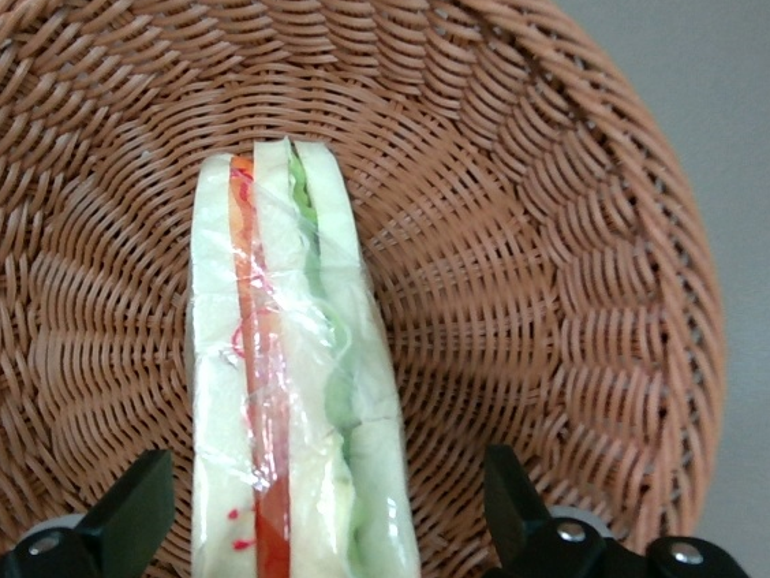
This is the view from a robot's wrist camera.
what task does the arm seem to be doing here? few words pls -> Picking up or placing a wrapped item
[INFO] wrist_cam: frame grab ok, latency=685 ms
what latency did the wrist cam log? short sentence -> The logged latency was 685 ms.
Where does the sandwich at pixel (290, 390) sit laterally compared with the fingertips? Reply in plain English. -> 5 mm left, approximately.
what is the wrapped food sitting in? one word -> Basket
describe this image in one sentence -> A plastic-wrapped sandwich lies in a round brown wicker basket, with two black gripper fingers visible at the bottom of the frame.
